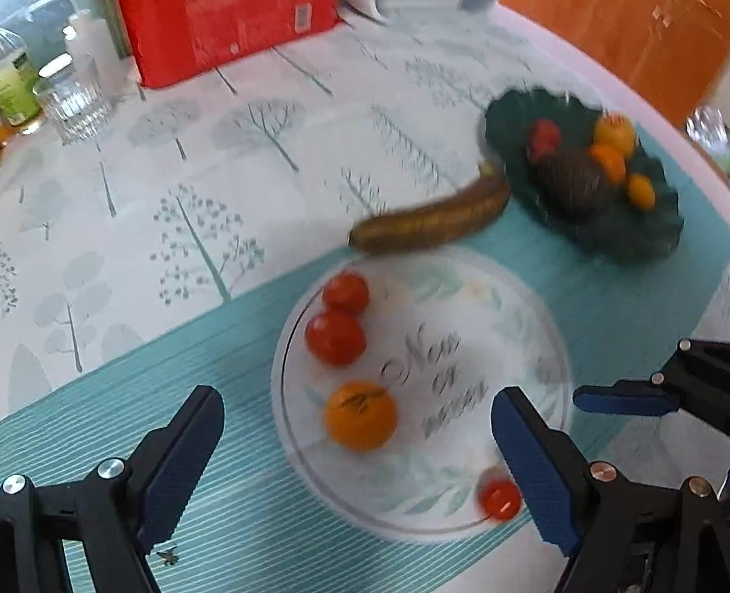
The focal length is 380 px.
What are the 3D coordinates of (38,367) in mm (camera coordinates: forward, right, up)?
(211, -253, -57)

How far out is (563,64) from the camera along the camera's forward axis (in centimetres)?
47.1

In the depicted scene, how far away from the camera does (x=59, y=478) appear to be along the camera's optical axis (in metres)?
0.178

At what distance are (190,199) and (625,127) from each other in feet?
1.448

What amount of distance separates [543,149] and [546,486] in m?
0.313

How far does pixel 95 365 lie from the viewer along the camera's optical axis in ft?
0.719

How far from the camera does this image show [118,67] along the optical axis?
14.17 inches

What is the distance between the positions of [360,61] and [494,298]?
1.111 feet

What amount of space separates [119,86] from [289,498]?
0.529 meters

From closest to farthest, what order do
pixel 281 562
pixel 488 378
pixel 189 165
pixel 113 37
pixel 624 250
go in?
pixel 281 562 → pixel 488 378 → pixel 624 250 → pixel 189 165 → pixel 113 37

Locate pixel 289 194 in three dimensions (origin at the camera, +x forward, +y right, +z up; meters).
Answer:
(0.297, -0.061, 0.082)

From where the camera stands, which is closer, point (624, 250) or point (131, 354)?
point (131, 354)

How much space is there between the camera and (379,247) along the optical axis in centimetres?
25.9

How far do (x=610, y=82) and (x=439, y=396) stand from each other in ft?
2.006

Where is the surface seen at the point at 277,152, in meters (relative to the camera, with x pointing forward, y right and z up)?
(0.320, -0.078, 0.129)

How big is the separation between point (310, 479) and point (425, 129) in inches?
12.63

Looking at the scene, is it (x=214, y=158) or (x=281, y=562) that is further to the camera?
(x=214, y=158)

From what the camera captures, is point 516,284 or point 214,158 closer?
point 516,284

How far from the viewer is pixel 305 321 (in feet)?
0.815

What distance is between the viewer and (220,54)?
375 millimetres

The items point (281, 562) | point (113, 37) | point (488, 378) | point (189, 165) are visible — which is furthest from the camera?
point (113, 37)

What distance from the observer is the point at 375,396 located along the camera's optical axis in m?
0.196

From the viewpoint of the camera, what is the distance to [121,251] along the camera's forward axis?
263mm
